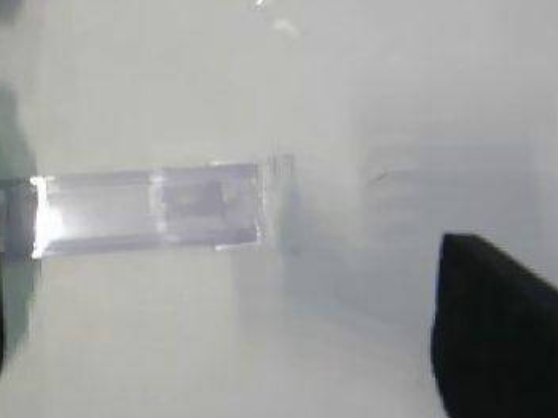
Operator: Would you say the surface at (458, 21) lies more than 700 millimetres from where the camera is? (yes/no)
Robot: no
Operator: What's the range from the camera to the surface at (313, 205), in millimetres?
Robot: Around 344 millimetres.
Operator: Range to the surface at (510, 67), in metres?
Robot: Looks like 0.347 metres.
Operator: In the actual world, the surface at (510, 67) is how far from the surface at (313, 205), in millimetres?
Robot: It's about 106 millimetres.
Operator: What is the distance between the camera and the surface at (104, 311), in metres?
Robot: Around 0.341 metres.
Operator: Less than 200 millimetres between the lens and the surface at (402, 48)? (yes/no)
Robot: no
